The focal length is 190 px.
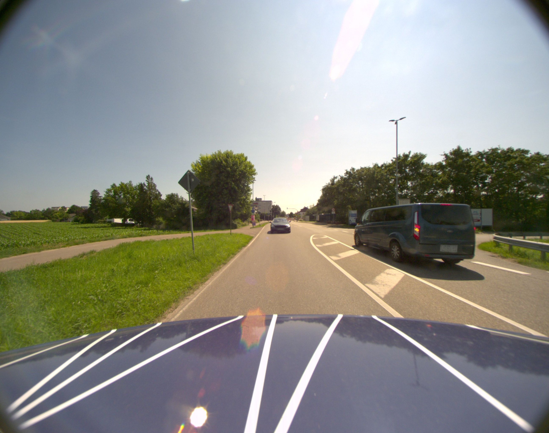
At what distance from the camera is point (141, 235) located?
65.3ft

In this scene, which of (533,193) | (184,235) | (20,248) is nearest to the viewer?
(20,248)

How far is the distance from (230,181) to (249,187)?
522cm

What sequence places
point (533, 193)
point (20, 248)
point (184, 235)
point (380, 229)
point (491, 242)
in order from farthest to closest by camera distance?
1. point (533, 193)
2. point (184, 235)
3. point (20, 248)
4. point (380, 229)
5. point (491, 242)

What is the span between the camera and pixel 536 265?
6.83 metres

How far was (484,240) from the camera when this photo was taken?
4.34m

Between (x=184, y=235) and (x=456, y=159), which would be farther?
(x=456, y=159)

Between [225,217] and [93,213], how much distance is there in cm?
6951

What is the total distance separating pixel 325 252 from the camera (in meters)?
8.81

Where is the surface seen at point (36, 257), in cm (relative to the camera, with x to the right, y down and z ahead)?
(-1305, 212, 1051)

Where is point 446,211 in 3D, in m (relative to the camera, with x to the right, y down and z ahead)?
(4.15, -0.18, 4.70)

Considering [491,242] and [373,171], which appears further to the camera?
[373,171]

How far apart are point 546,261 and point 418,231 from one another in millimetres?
5676

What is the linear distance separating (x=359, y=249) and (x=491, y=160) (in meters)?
34.7

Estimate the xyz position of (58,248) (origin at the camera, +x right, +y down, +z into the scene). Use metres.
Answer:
(-14.42, 2.00, 12.80)

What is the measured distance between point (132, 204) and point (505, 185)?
83.9 m

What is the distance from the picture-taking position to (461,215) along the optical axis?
4.42 m

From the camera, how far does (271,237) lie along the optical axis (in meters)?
15.4

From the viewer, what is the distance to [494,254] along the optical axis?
4.31 meters

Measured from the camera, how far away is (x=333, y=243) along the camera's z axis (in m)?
11.8

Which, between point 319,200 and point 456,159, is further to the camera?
point 319,200

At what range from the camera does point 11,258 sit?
405 inches

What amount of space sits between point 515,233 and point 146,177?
6060 centimetres
